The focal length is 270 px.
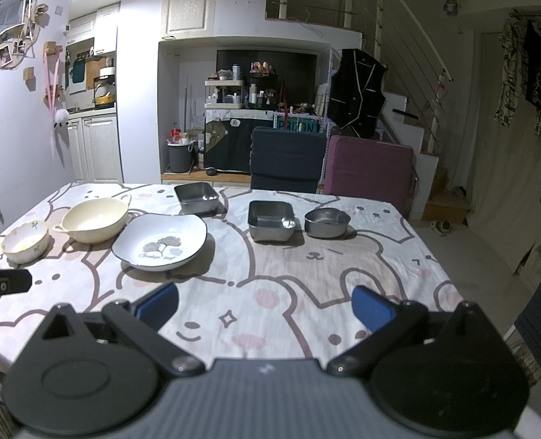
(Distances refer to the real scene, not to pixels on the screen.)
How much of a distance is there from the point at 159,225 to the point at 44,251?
31.3 centimetres

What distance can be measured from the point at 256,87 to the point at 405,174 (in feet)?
4.95

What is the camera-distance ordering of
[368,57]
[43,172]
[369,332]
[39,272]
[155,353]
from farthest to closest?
[368,57] > [43,172] > [39,272] > [369,332] > [155,353]

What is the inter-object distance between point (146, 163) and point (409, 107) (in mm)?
2482

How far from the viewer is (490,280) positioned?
1654mm

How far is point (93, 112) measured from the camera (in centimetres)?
207.3

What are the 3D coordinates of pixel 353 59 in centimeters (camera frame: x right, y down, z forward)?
(67.3, -129.5, 180.9)

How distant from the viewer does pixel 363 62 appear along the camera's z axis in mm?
1811

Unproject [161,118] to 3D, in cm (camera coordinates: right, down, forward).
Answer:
(-99.0, -92.6, 218.2)

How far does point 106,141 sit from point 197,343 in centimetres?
260.4

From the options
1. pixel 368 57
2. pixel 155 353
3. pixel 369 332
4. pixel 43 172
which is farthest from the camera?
pixel 368 57

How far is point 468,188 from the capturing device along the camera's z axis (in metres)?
2.57

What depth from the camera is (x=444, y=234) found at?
89.35 inches

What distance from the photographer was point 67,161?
3.732 feet

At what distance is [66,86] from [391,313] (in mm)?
3796

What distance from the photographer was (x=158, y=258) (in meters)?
0.50

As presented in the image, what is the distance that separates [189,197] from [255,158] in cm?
73.5

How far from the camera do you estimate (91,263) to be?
1.533 feet

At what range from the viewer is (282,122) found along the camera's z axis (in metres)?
2.17

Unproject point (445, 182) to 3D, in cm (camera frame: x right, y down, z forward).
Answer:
(210.9, -45.7, 271.2)

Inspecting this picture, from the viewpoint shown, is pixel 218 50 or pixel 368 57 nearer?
pixel 368 57

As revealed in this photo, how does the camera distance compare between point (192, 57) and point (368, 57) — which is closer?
point (368, 57)

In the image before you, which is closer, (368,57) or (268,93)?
(368,57)
